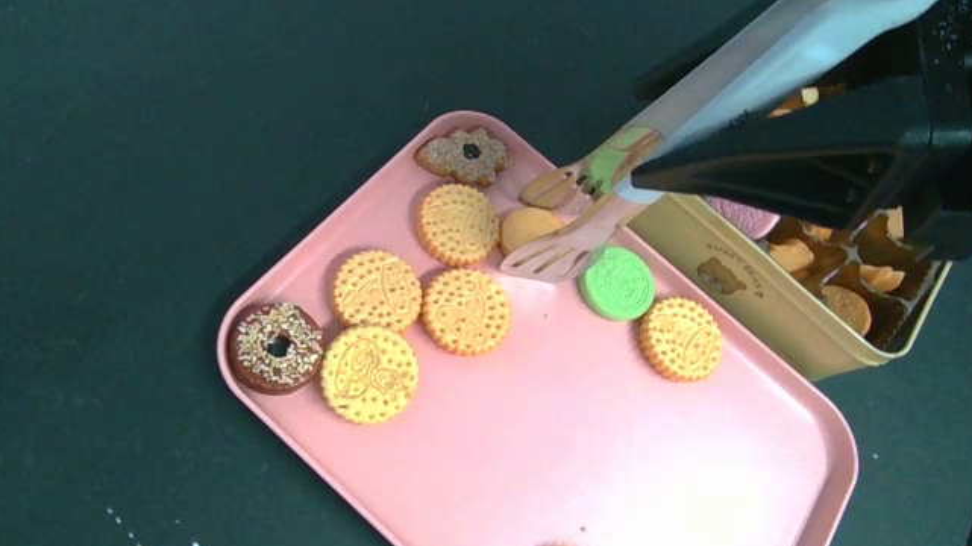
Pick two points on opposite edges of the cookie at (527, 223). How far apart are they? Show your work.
Actual size ~ 3.1 cm
Endpoints: (500, 238), (551, 212)
Apparent size = sqrt((551 - 500)**2 + (238 - 212)**2) = 57 px
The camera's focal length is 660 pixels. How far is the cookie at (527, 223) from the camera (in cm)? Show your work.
Distance from the camera = focal length * actual size / apparent size = 660 * 3.1 / 57 = 35.9 cm
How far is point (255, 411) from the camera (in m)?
0.301
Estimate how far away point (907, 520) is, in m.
0.365
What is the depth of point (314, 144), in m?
0.379
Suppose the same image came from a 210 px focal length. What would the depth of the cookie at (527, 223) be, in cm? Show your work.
Distance from the camera = focal length * actual size / apparent size = 210 * 3.1 / 57 = 11.4 cm
